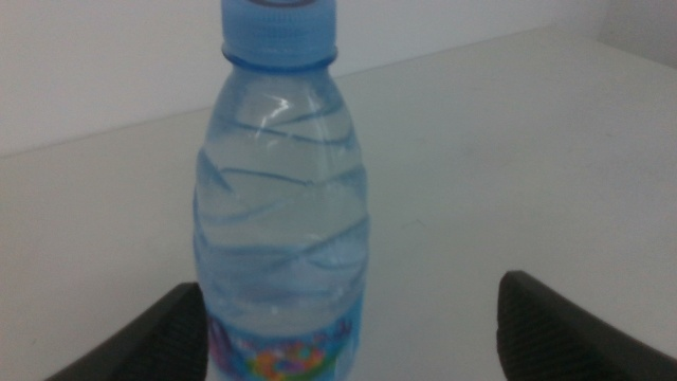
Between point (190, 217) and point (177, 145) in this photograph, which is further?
point (177, 145)

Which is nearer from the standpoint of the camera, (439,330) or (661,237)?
(439,330)

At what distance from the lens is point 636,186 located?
1.215 ft

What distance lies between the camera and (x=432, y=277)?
0.281m

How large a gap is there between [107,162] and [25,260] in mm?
110

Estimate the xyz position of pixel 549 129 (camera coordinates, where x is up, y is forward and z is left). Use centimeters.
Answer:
(5.6, 44.8, -19.7)

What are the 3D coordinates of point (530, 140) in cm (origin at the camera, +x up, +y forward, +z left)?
(4.5, 43.1, -17.2)

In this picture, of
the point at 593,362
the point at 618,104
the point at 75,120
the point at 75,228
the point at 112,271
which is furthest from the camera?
the point at 618,104

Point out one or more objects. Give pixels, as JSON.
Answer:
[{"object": "bottle", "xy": [280, 213]}]

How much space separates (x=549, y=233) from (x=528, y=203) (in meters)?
0.033

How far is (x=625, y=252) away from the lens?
305 mm

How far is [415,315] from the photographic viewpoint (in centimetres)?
25.6

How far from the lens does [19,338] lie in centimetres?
23.4

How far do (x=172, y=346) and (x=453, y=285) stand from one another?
0.206m

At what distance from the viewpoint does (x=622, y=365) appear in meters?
0.075

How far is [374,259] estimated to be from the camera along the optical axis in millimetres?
291

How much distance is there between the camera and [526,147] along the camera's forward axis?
41.7cm

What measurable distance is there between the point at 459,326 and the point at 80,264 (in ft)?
0.705
